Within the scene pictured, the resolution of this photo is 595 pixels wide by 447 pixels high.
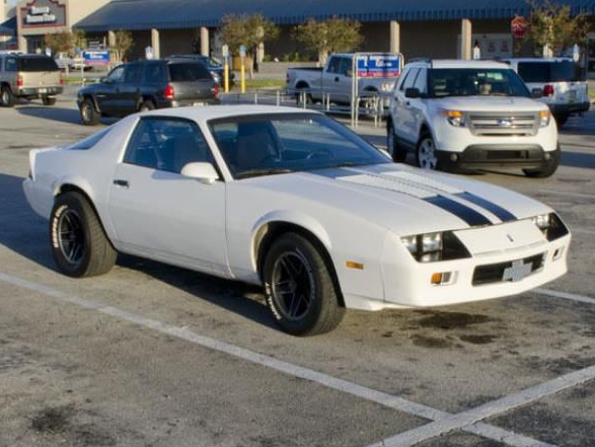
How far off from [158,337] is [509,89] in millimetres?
9734

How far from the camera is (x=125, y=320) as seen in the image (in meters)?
7.07

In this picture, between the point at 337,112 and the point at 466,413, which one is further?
the point at 337,112

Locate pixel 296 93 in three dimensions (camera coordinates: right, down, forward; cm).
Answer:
(-3, -419, 3263)

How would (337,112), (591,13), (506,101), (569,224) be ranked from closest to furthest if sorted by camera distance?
(569,224) → (506,101) → (337,112) → (591,13)

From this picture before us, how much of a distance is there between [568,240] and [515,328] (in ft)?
2.33

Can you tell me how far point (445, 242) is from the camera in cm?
615

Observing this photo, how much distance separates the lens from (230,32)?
54700 mm

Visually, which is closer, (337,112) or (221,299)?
(221,299)

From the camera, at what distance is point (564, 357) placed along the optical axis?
616cm

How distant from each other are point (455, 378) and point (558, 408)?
691 millimetres

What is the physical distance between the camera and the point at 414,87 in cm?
1533

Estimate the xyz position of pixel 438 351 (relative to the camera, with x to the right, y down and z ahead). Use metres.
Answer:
(0.88, 0.80, 6.32)

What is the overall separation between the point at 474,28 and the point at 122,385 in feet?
165

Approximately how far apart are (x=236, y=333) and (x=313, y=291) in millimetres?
694

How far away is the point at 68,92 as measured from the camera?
44724 millimetres

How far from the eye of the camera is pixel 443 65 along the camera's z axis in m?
15.2

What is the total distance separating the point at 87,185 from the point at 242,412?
3447 mm

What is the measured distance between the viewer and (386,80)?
94.2 ft

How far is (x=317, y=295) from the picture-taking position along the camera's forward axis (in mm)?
6320

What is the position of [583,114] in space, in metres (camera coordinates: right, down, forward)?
(7.74, -2.96, 27.37)

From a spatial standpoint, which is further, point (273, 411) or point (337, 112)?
point (337, 112)

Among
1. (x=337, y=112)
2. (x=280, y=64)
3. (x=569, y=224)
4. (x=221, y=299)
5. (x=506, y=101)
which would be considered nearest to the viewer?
(x=221, y=299)
